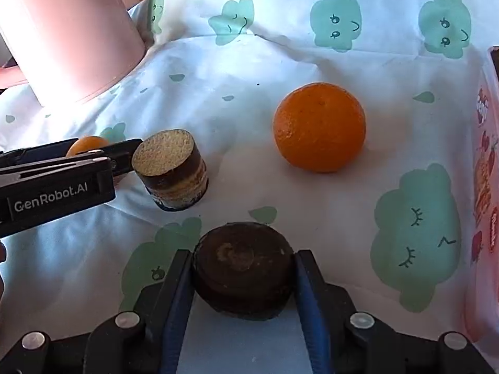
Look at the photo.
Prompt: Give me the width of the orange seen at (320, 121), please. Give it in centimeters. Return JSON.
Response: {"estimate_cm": 4.5}

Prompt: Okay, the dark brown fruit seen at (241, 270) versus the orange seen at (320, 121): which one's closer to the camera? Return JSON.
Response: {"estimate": "dark brown fruit"}

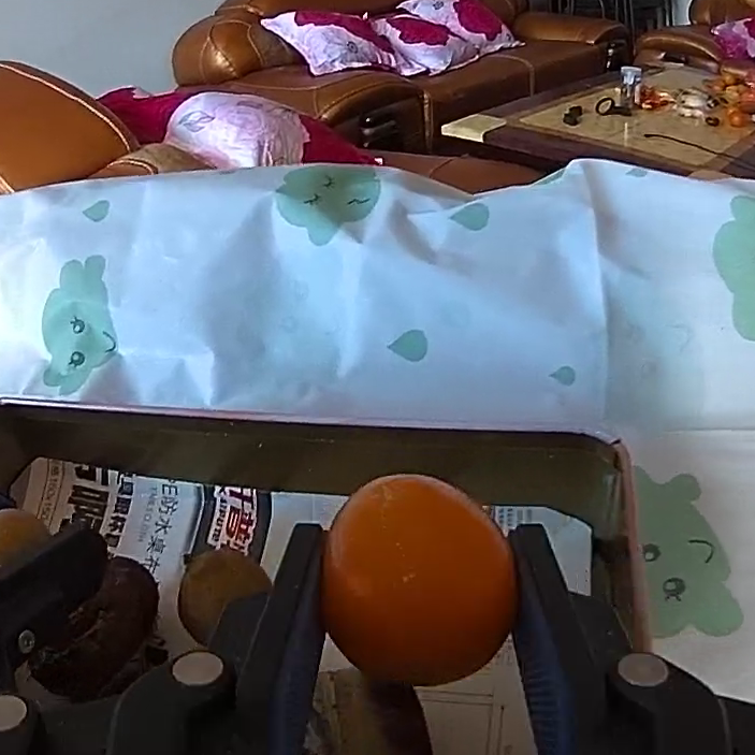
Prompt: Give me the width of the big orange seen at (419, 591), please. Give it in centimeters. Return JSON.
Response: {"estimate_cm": 3.1}

